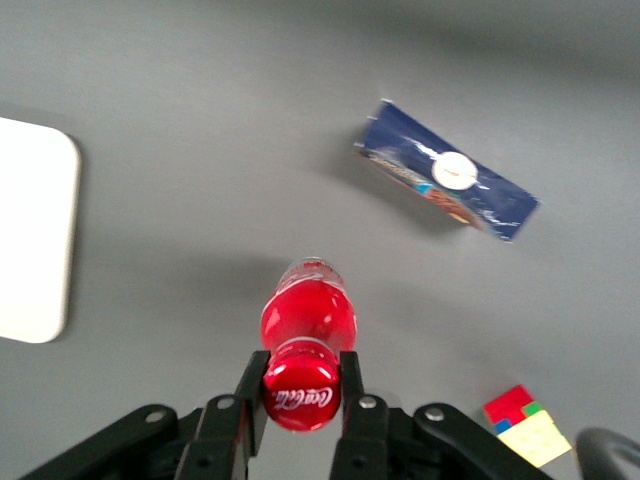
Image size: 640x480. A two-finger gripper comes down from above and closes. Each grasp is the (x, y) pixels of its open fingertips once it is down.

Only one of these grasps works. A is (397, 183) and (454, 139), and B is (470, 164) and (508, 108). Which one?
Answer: A

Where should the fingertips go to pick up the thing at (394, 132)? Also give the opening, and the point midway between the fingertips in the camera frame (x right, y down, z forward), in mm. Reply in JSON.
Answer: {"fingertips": [[425, 198], [462, 143]], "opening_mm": 56, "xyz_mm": [104, -60, 338]}

